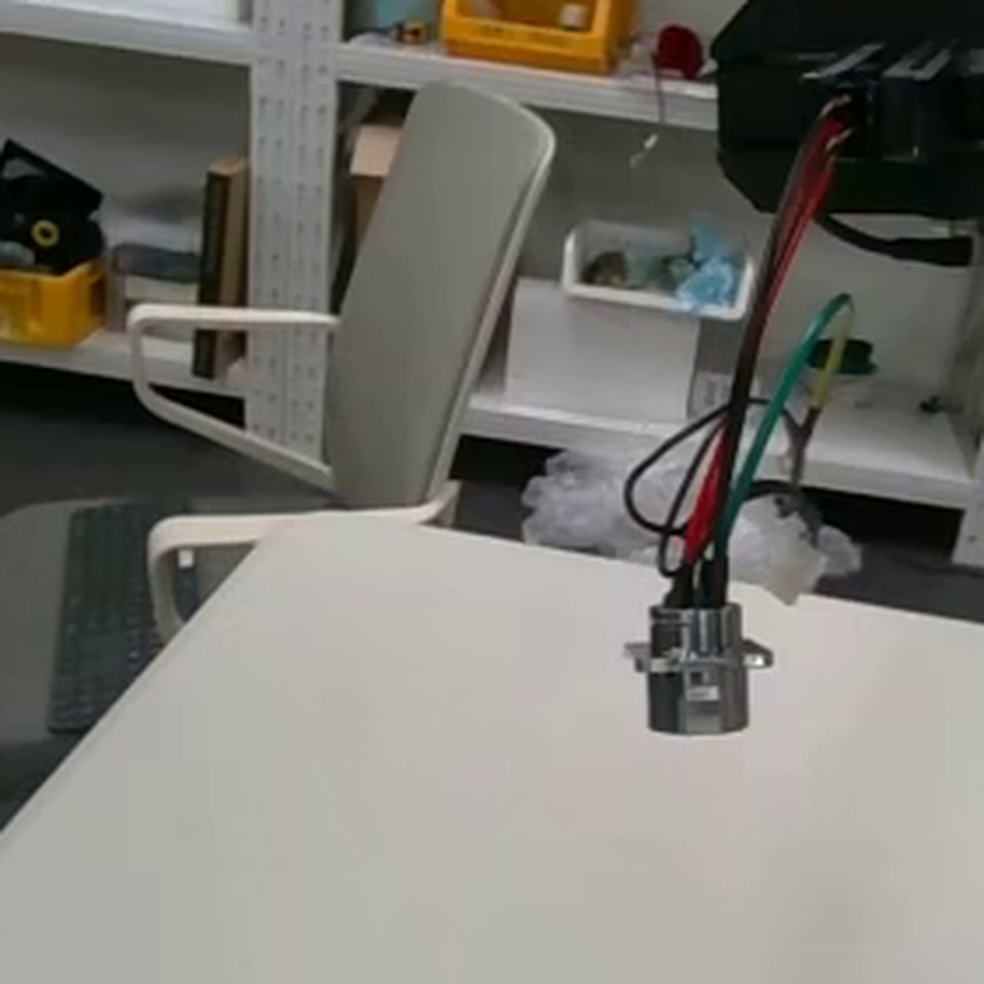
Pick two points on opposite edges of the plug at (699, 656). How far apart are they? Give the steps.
True span ≈ 2.9 cm
Opposite edges: (697, 608), (704, 734)
Span in pixels = sqrt((704 - 697)^2 + (734 - 608)^2) = 126 px
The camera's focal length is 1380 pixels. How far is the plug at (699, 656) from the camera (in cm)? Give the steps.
Depth = focal length * true span / span in pixels = 1380 * 2.9 / 126 = 31.8 cm
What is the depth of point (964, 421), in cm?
319.3
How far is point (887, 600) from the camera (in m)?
2.82
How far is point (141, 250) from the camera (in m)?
2.77
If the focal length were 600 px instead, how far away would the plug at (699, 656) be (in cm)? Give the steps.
Depth = focal length * true span / span in pixels = 600 * 2.9 / 126 = 13.8 cm
